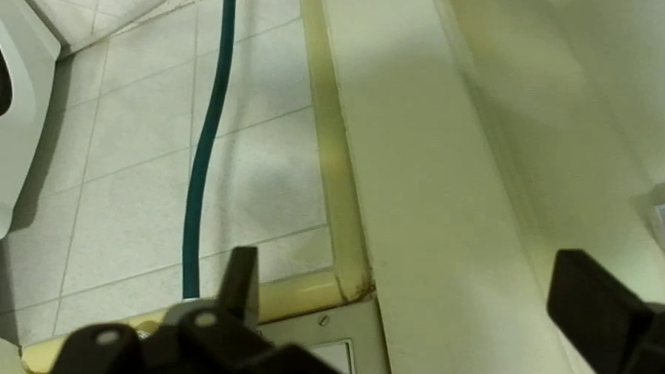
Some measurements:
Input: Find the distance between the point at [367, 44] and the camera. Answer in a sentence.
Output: The depth of the point at [367, 44] is 44.8 centimeters.
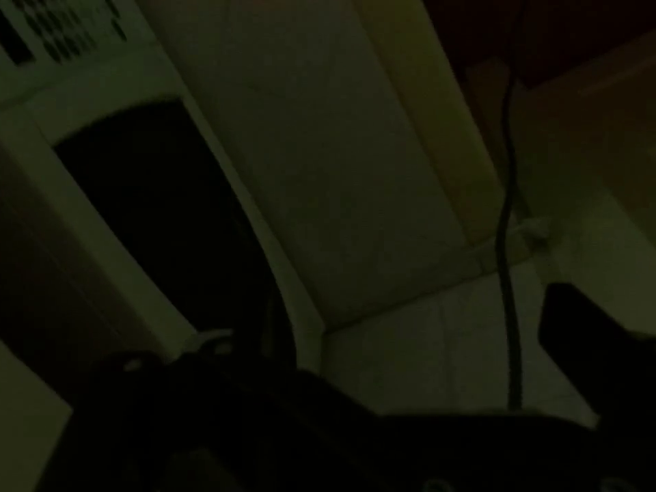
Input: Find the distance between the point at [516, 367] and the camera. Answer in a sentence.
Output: The depth of the point at [516, 367] is 35.2 centimeters.
